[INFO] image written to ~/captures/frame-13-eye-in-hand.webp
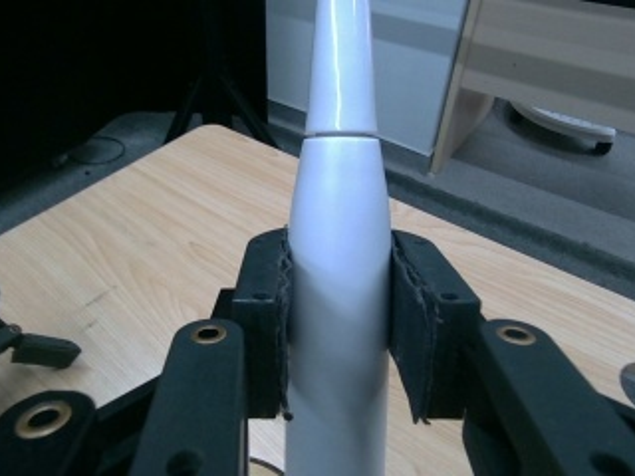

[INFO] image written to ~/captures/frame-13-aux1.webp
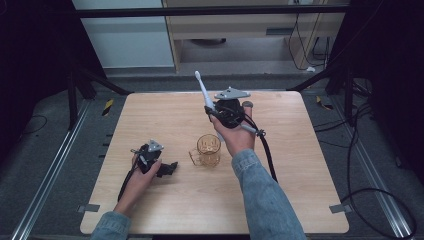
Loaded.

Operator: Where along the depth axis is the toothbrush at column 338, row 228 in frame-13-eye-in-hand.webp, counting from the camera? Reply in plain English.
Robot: It's roughly 3.5 in from the lens.
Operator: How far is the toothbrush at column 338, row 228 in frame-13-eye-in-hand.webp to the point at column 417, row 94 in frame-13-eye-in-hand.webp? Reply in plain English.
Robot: The distance is about 55.4 in.
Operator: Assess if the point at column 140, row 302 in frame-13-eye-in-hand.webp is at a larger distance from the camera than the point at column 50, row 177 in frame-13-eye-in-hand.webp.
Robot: No
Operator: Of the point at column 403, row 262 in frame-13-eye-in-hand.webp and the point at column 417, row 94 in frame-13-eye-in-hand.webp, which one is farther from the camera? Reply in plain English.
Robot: Probably the point at column 417, row 94 in frame-13-eye-in-hand.webp.
